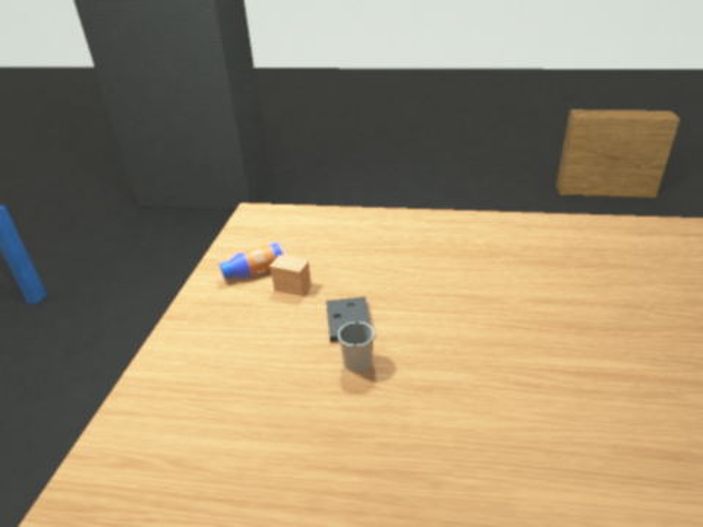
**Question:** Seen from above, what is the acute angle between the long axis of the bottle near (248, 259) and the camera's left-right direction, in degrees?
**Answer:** 27

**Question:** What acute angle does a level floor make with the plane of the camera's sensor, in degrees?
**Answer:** 56

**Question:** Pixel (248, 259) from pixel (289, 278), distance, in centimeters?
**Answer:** 9.4

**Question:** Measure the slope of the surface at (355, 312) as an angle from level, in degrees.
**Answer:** 2

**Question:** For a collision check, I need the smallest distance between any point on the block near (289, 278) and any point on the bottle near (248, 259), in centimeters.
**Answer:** 2.4

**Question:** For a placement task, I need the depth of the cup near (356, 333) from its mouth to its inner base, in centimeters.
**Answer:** 5.4

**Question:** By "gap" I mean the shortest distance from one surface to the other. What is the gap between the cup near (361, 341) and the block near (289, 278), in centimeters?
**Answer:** 16.3

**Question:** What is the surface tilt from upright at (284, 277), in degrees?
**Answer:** 1

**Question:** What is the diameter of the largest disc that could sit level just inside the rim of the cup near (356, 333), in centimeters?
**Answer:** 4.8

